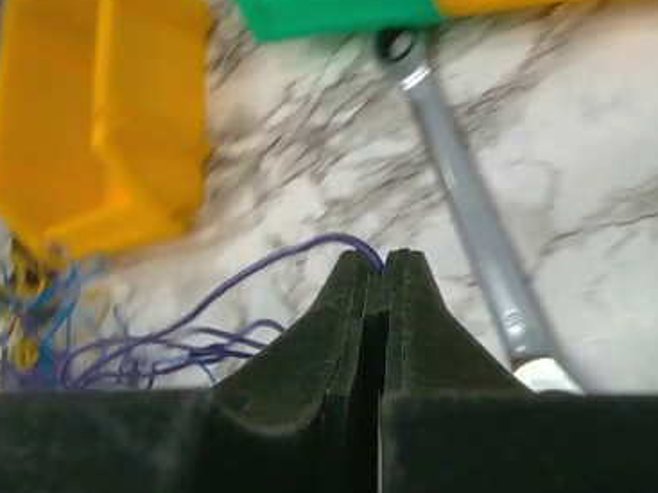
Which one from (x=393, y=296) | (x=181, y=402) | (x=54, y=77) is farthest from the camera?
(x=54, y=77)

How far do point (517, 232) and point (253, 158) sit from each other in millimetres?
176

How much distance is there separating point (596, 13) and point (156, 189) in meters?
0.25

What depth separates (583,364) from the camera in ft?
0.89

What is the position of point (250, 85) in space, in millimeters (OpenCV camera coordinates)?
(-47, -98, 428)

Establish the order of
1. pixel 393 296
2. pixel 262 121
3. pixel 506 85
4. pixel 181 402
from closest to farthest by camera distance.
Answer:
pixel 181 402, pixel 393 296, pixel 506 85, pixel 262 121

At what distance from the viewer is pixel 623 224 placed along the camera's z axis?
0.27m

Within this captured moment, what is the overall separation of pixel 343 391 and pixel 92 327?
0.43 metres

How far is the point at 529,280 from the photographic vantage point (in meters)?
0.29

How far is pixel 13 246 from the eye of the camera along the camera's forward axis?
1.701 ft

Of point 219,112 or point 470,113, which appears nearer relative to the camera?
point 470,113

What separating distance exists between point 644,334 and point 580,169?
72 millimetres

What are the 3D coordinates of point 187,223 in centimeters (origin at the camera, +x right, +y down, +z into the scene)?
(-8.4, -1.5, 43.4)

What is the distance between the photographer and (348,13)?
338mm

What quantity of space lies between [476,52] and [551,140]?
6.3 cm

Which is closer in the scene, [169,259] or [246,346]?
[246,346]

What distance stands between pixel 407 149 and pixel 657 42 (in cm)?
12.6

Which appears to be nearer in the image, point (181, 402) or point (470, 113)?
point (181, 402)

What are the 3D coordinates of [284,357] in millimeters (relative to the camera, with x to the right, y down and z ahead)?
(-5, 14, 92)

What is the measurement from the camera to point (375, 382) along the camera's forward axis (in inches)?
3.33

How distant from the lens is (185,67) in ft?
1.44

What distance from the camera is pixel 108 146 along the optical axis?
37.6 cm

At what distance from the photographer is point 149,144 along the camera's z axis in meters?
0.40
